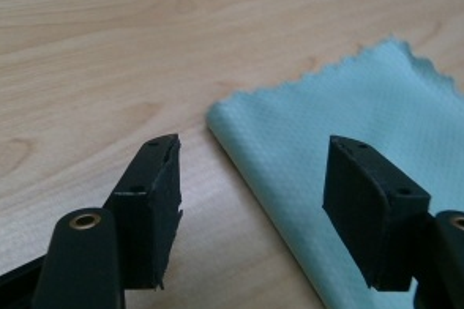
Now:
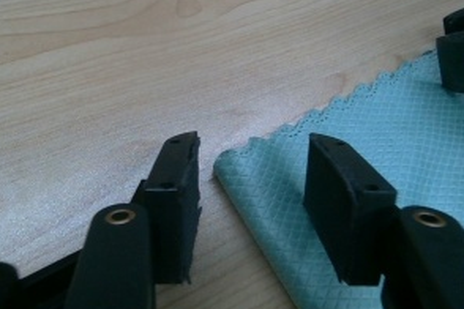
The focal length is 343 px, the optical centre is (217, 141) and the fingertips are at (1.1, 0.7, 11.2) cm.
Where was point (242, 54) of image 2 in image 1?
[230, 41]
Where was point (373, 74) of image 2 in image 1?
[337, 58]
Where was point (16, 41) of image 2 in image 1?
[47, 29]
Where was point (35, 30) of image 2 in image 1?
[62, 21]
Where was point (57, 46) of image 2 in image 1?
[80, 33]
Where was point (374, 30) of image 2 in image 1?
[340, 25]
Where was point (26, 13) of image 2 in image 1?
[54, 9]
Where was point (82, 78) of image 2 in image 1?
[101, 56]
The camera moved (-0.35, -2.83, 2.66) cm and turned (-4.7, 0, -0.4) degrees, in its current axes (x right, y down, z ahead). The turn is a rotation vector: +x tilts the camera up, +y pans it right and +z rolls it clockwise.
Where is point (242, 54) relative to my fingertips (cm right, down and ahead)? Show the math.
Same point in image 1: (230, 41)
Lens distortion: small
Without the rotation = (230, 41) rotated by (4.7, 0, 0.4) degrees = (231, 10)
Parallax in y = 10 - 54 = -44 px
Pixels from centre = 10 - 141 = -131 px
Depth = (focal length · move down - pixels from centre · move ahead) / parallax = (343 · (-2.83) - (-131) · 2.66) / (-44) = (-970.69 - (-348.46)) / (-44) = -622.23 / (-44) = 14.1 cm
Right of the camera = (x - centre x) · depth / focal length = (242 - 217) · 14.1 / 343 = 1.0 cm
Down from the camera = (y - centre y) · depth / focal length = (54 - 141) · 14.1 / 343 = -3.6 cm
From the fingertips = (right, down, depth) - fingertips = (1.0, -3.6, 14.1) - (1.1, 0.7, 11.2) = (-0.1, -4.3, 2.9) cm
Between the fingers? no
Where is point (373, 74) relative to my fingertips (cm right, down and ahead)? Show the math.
Same point in image 1: (337, 58)
Lens distortion: small
Without the rotation = (337, 58) rotated by (4.7, 0, 0.4) degrees = (341, 28)
Parallax in y = 28 - 74 = -46 px
Pixels from centre = 28 - 141 = -113 px
Depth = (focal length · move down - pixels from centre · move ahead) / parallax = (343 · (-2.83) - (-113) · 2.66) / (-46) = (-970.69 - (-300.58)) / (-46) = -670.11 / (-46) = 14.6 cm
Right of the camera = (x - centre x) · depth / focal length = (373 - 217) · 14.6 / 343 = 6.6 cm
Down from the camera = (y - centre y) · depth / focal length = (74 - 141) · 14.6 / 343 = -2.9 cm
From the fingertips = (right, down, depth) - fingertips = (6.6, -2.9, 14.6) - (1.1, 0.7, 11.2) = (5.5, -3.6, 3.4) cm
Between the fingers? no
